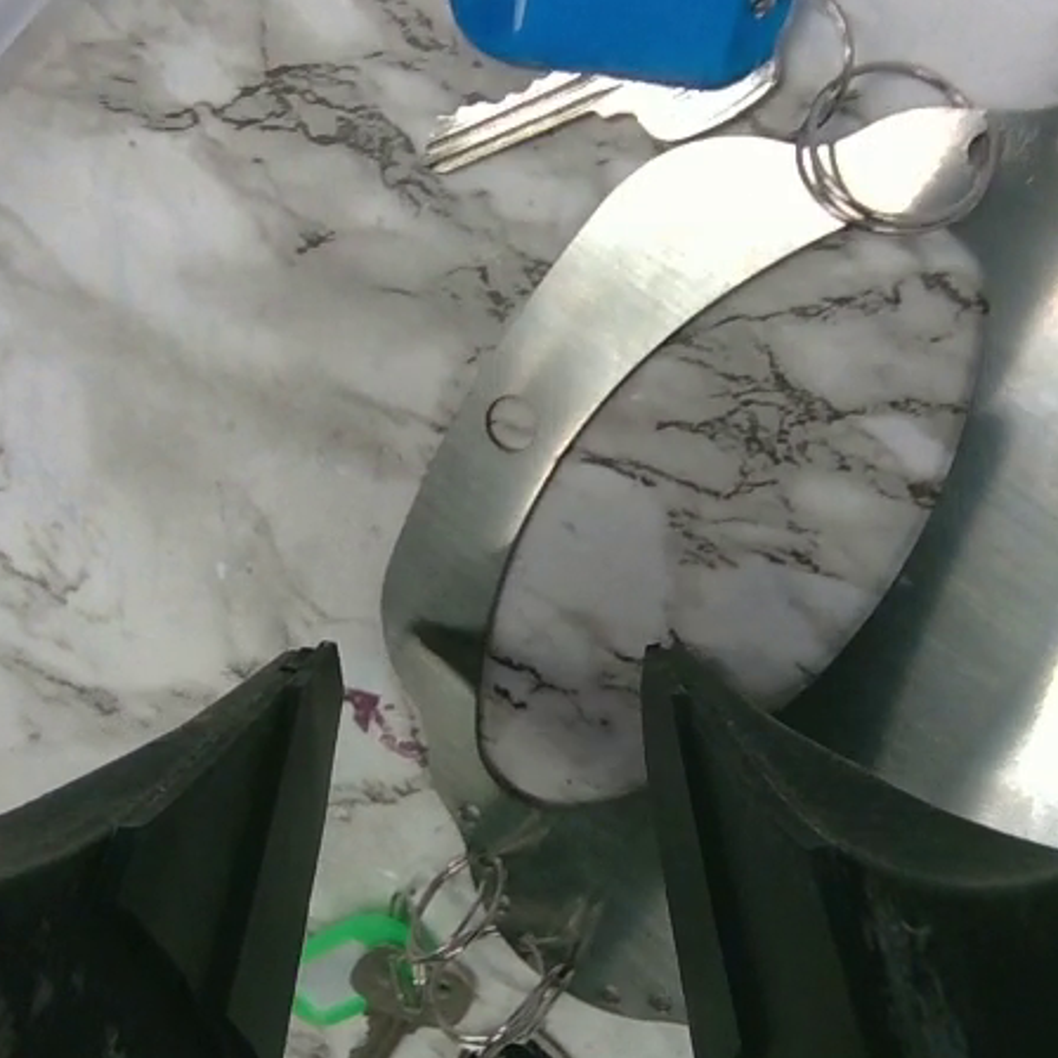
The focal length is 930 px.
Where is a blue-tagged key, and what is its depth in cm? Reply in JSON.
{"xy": [660, 29], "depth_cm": 12.1}
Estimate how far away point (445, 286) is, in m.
0.147
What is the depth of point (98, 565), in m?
0.196
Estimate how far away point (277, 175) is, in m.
0.153
